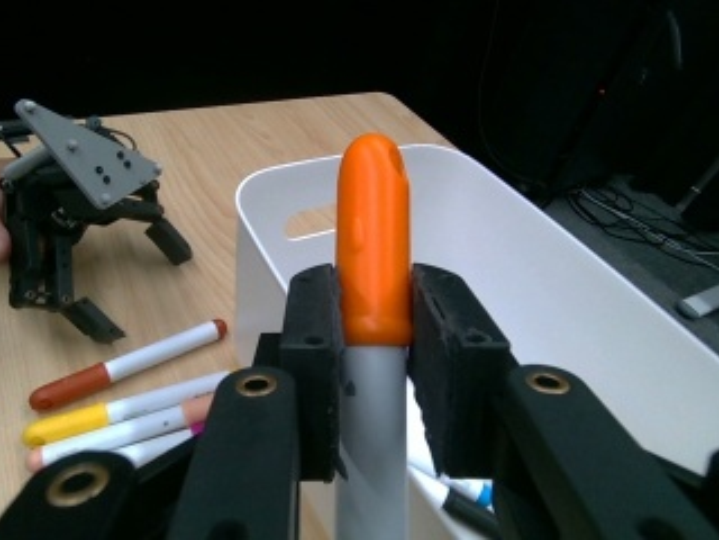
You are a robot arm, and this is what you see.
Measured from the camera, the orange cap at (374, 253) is 10.5 cm away.
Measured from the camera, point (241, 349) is 32.8 cm away.
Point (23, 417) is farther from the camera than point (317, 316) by 20.9 cm.
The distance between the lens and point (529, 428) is 6.4 cm.
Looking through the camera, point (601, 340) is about 30.1 cm away.
